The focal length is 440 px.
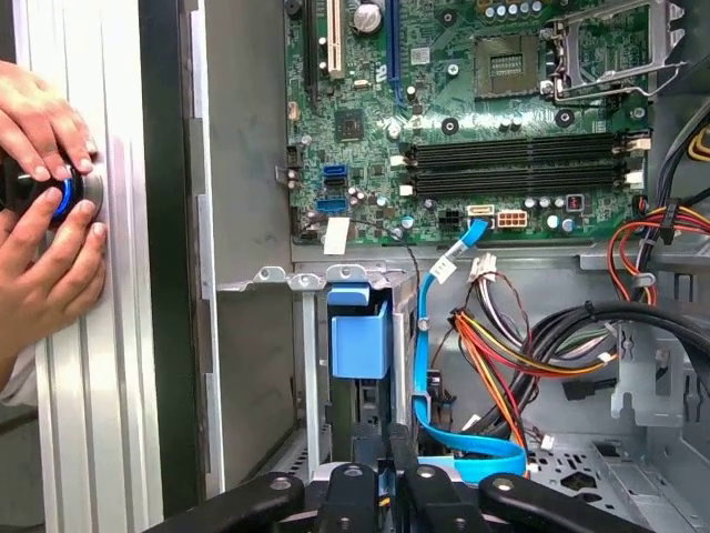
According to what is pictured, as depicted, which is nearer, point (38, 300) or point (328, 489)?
point (328, 489)

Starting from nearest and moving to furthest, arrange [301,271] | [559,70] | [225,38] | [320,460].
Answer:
[320,460]
[225,38]
[559,70]
[301,271]

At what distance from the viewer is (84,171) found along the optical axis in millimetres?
371

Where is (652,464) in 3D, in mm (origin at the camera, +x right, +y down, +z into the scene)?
(195, 126, 283)

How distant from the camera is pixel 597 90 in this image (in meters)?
0.28

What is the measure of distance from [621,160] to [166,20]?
0.27 meters

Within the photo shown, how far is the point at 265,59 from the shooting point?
299 mm

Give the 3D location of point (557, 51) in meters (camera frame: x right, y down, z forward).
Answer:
(0.132, -0.144, 0.283)

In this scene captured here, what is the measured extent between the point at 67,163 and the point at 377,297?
32.2cm

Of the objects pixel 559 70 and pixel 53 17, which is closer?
pixel 559 70

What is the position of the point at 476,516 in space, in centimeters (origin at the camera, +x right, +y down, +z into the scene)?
(2.4, 4.9, 8.7)

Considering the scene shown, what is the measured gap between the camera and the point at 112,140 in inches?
15.12

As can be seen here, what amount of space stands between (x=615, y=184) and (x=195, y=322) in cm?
26.6

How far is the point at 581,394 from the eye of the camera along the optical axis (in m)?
0.31

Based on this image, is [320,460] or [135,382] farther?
[135,382]

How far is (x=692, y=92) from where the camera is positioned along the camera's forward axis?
0.28 m

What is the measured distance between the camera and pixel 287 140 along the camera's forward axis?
33.0cm

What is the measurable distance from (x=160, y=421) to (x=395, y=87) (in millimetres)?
246

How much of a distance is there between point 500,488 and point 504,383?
0.526 feet

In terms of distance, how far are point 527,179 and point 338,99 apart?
0.14 metres

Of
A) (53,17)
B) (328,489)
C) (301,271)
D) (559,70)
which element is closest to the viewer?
(328,489)

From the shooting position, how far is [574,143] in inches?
11.20

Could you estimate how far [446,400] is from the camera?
1.060ft
